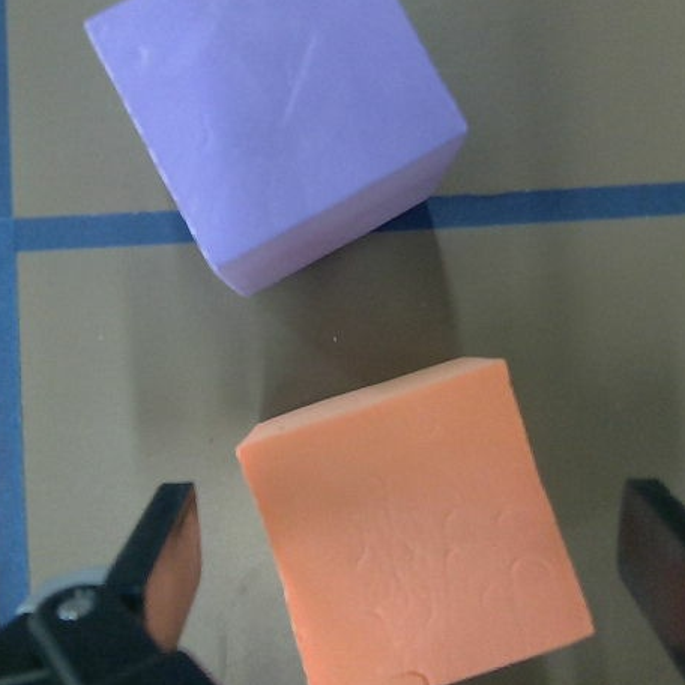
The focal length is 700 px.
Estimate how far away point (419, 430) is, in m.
0.146
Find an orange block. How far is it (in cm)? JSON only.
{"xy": [427, 571], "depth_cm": 14.5}
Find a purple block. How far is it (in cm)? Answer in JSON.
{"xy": [293, 111], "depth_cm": 14.9}
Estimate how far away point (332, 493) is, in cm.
14.5
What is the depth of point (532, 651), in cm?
14.5
